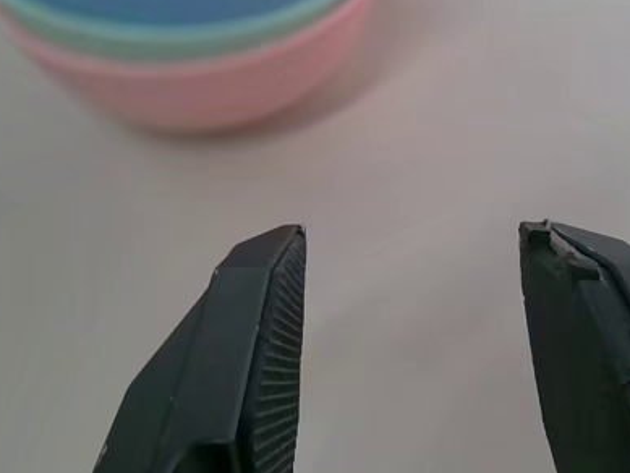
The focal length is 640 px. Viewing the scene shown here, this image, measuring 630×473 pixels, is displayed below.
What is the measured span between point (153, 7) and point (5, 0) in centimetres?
4.8

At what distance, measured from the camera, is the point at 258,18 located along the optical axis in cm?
18.0

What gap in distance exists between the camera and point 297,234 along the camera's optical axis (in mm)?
103

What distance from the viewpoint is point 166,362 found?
6.8cm

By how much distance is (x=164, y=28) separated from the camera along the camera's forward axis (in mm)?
176

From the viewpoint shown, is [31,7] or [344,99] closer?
[31,7]

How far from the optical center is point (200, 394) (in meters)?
0.064

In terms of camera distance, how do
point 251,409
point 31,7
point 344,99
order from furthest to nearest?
1. point 344,99
2. point 31,7
3. point 251,409

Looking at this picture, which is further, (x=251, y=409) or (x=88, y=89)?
(x=88, y=89)

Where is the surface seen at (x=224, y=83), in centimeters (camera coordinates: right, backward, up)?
(-2.8, -19.4, 4.7)

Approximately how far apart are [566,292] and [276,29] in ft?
0.444

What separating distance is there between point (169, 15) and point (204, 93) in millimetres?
30

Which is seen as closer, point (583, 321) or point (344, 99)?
point (583, 321)

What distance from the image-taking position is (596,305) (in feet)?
0.224

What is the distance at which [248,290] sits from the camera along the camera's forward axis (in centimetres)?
7.4

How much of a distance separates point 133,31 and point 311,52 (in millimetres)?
56

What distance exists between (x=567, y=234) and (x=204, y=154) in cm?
16.5

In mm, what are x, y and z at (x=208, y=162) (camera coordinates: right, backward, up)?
(-38, -228, 26)

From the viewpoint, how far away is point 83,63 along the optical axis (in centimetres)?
19.0

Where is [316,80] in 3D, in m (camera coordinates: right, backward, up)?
(0.001, -0.221, 0.055)

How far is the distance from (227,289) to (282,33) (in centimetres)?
13.1

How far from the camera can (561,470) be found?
78 millimetres

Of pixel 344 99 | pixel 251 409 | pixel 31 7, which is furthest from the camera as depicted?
pixel 344 99
